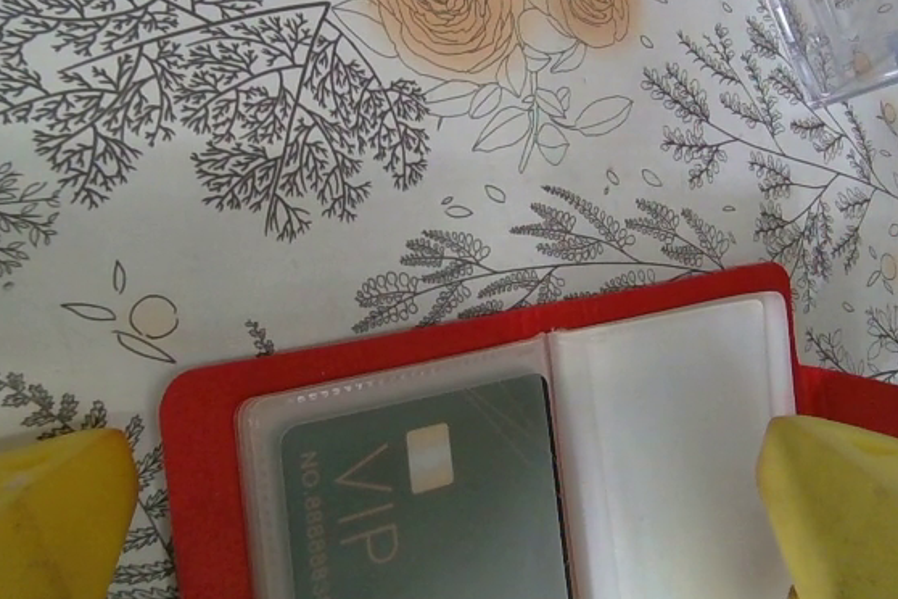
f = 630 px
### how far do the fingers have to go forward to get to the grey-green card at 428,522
roughly 0.7cm

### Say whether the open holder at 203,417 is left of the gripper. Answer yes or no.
yes

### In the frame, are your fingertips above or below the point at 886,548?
above

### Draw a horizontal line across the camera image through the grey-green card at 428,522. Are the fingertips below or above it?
above

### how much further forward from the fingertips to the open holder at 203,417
roughly 0.7cm

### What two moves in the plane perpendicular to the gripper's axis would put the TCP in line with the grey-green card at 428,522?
left by 0.3cm and down by 2.3cm

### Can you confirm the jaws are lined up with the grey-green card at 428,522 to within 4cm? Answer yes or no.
yes

